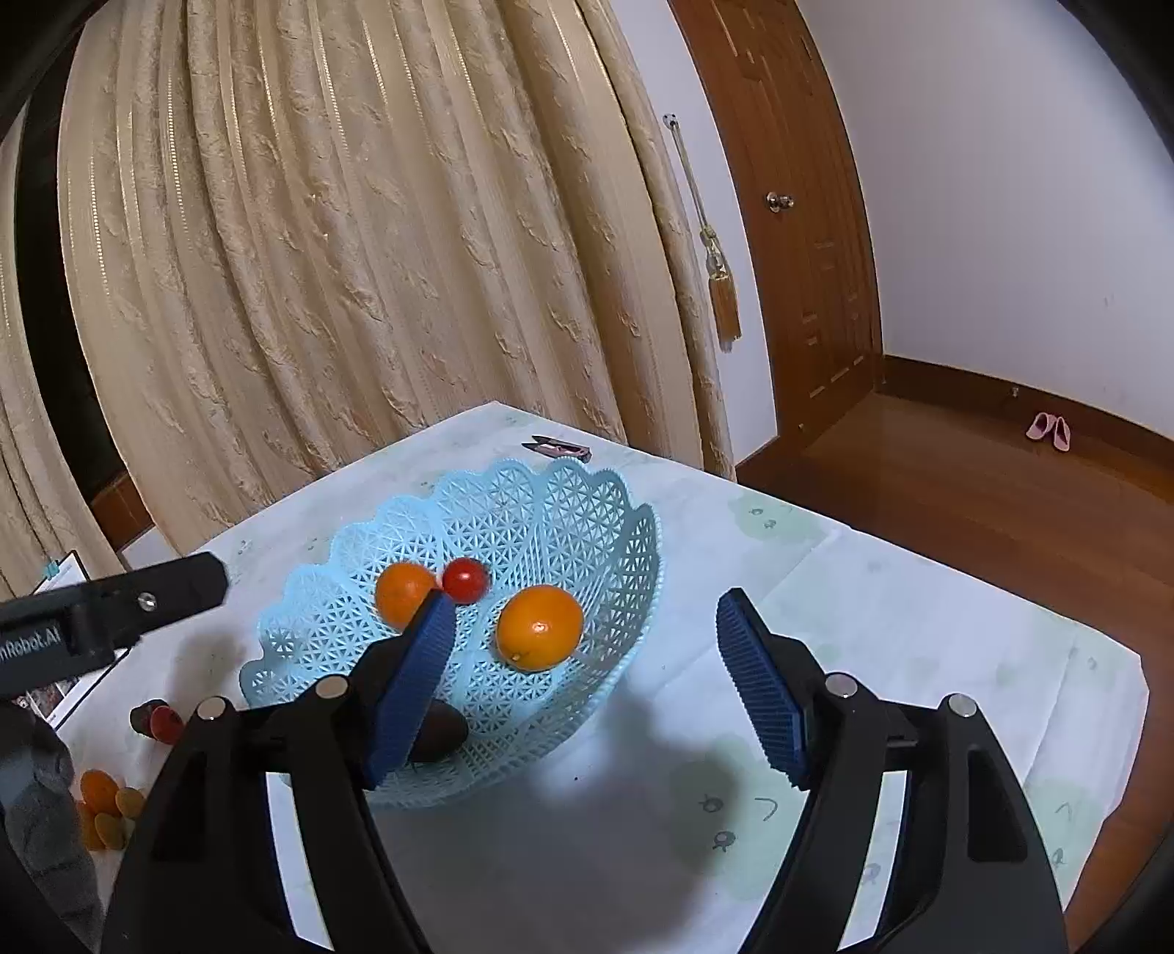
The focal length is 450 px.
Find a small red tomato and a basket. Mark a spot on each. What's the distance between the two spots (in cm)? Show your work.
Small red tomato: at (464, 578), depth: about 23.9 cm
Basket: at (580, 514), depth: about 24.3 cm
Difference across the image: about 7.3 cm
Depth difference = 24.3 - 23.9 = 0.4 cm
Straight-line distance = sqrt(difference across the image^2 + depth difference^2) = sqrt(7.3^2 + 0.4^2) = 7.3 cm
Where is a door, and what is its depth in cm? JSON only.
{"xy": [793, 221], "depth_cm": 130.5}
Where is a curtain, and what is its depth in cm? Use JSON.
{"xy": [353, 243], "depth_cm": 56.0}
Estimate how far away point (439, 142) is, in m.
0.593
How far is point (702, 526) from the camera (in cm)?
25.7
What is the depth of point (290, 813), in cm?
13.7
